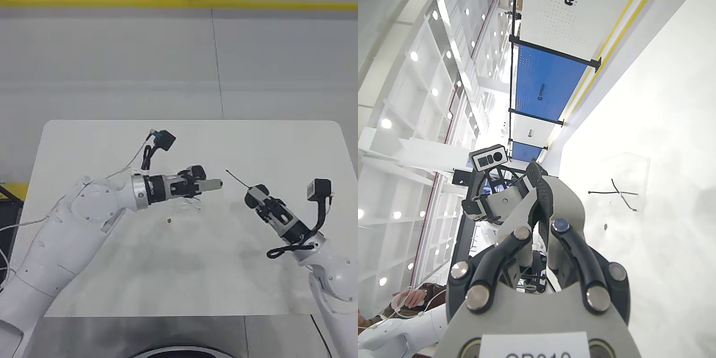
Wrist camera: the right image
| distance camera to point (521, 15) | 151 centimetres |
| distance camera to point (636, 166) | 28 centimetres |
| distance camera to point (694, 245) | 16 centimetres |
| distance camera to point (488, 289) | 6 centimetres |
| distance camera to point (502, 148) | 32 centimetres |
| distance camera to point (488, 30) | 477 centimetres |
